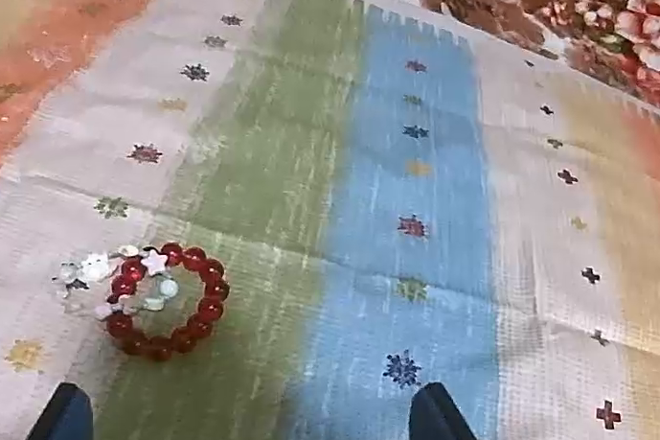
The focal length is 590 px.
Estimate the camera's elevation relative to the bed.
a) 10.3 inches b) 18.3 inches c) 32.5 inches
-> a
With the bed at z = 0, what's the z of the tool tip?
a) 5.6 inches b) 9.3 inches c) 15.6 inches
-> a
